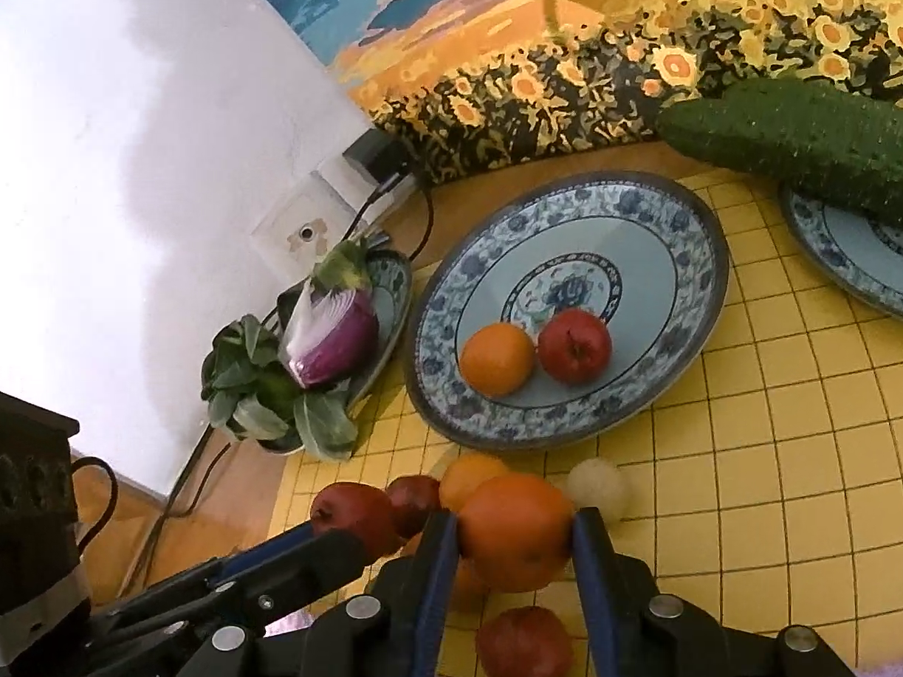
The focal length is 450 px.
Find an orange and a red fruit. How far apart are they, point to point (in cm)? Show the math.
Orange: at (498, 356), depth: about 19.6 cm
Red fruit: at (576, 339), depth: about 17.9 cm
Gap across the image: about 3.2 cm
Depth gap = 19.6 - 17.9 = 1.7 cm
Distance = sqrt(gap across the image^2 + depth gap^2) = sqrt(3.2^2 + 1.7^2) = 3.6 cm
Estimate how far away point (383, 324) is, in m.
0.31
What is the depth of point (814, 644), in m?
0.06
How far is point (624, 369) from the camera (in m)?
0.19
